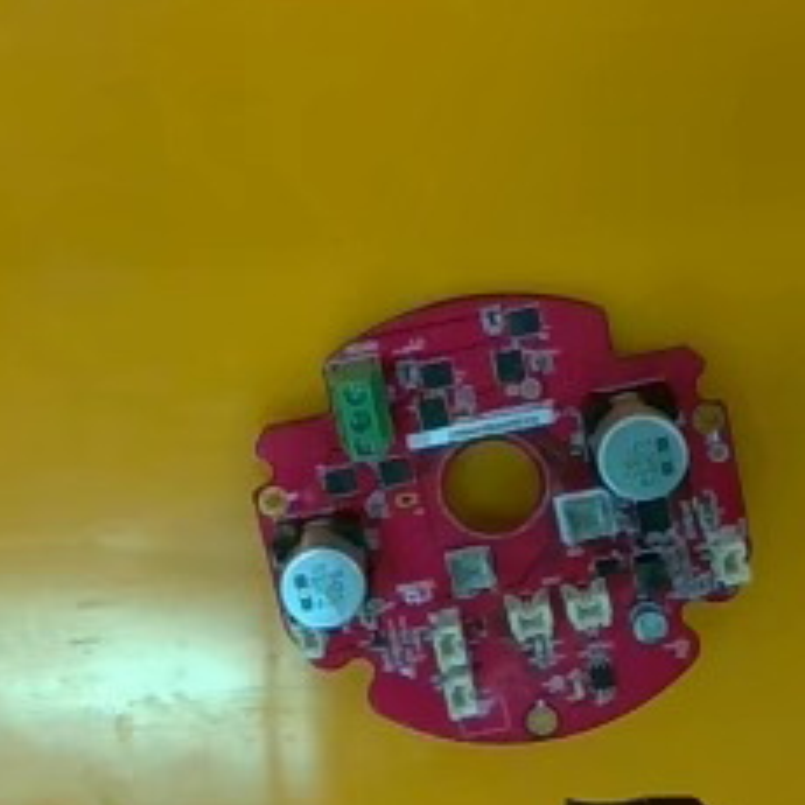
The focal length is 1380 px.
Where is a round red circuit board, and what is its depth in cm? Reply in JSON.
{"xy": [491, 523], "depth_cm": 26.8}
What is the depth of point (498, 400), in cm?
26.1
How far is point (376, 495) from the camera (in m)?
0.27
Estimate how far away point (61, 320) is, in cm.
26.5
